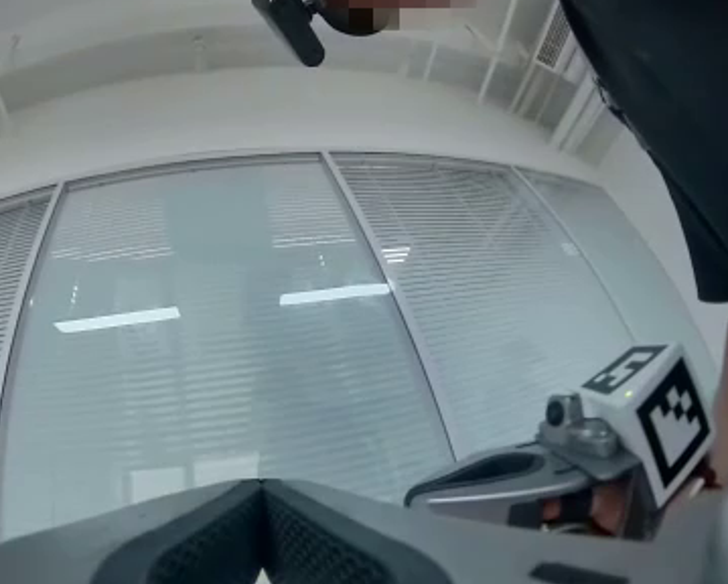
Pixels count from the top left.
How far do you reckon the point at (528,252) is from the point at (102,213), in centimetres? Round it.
160
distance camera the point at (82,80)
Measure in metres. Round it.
1.17
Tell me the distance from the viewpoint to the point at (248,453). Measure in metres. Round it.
0.57
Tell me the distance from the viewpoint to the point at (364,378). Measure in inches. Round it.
30
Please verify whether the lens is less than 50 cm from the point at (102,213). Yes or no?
no
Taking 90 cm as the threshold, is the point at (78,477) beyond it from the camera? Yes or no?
no
